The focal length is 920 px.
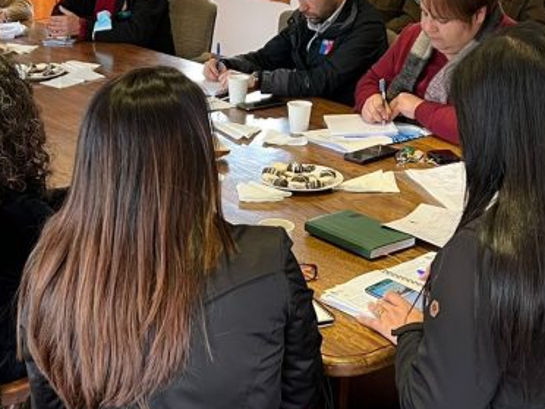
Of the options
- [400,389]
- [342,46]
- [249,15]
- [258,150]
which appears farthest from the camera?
[249,15]

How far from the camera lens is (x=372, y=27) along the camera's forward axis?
133 inches

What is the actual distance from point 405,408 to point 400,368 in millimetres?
65

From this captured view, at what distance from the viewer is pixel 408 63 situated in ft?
9.98

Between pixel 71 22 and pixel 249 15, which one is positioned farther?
pixel 249 15

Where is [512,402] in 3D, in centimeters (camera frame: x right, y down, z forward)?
(35, 29, 137)

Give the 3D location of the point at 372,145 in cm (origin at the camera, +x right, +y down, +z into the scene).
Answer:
(28, -16, 264)

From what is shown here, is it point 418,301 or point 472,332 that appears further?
point 418,301

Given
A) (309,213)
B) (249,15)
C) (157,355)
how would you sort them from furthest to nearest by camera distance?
(249,15) > (309,213) > (157,355)

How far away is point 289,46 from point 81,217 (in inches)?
98.5

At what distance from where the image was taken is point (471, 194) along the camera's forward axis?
140 cm

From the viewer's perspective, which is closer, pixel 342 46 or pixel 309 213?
pixel 309 213

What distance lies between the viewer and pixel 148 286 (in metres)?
1.19

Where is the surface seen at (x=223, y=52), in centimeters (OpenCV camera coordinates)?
(-40, -121, 739)

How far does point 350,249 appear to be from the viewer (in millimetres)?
1926

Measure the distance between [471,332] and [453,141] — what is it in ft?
4.80

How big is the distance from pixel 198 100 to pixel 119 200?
7.2 inches

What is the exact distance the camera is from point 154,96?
1.23 m

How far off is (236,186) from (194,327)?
112 cm

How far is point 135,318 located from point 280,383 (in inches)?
10.7

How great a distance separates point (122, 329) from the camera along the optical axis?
1184mm

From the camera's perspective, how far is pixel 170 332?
3.87 ft

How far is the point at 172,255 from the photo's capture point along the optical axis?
3.94ft
